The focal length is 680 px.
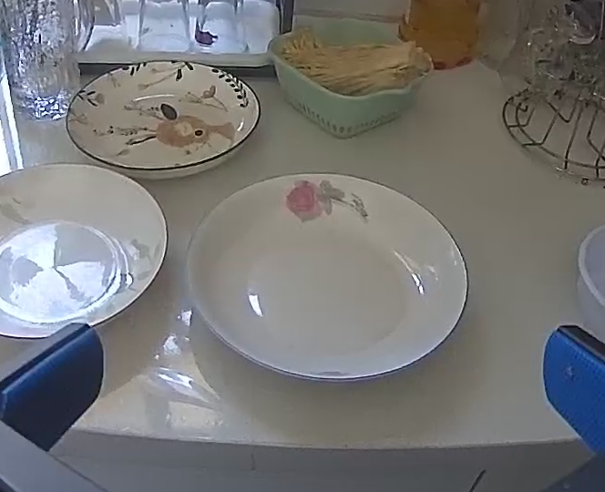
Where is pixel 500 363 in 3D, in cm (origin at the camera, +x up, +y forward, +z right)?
(-8.7, 47.8, 14.3)

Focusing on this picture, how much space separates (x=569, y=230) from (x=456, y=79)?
256 millimetres

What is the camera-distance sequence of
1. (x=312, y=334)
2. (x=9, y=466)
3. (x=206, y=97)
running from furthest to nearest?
(x=206, y=97) → (x=312, y=334) → (x=9, y=466)

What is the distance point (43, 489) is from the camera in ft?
0.23

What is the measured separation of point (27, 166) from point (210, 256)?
0.22m

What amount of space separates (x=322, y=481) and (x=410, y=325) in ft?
0.42

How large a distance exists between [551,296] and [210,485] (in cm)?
30.2

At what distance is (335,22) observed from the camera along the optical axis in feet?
2.32

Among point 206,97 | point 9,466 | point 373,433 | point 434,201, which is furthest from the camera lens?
point 206,97

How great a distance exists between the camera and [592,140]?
0.68 meters

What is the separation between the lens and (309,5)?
84.1cm

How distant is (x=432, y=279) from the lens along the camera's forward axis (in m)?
0.50

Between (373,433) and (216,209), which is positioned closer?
(373,433)

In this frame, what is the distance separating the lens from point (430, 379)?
1.525 feet

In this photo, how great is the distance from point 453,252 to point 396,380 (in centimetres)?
10.9

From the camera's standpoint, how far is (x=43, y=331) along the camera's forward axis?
1.470 ft

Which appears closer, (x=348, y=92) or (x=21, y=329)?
(x=21, y=329)

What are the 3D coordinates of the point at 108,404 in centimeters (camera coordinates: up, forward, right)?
(-10.6, 43.0, -12.7)

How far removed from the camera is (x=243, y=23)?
0.74 m

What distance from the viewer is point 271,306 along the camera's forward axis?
0.49 meters

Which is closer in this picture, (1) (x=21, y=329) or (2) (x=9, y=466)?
(2) (x=9, y=466)

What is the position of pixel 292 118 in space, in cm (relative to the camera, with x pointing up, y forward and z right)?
(12.6, 67.4, -1.0)

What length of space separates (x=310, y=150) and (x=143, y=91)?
0.608 feet
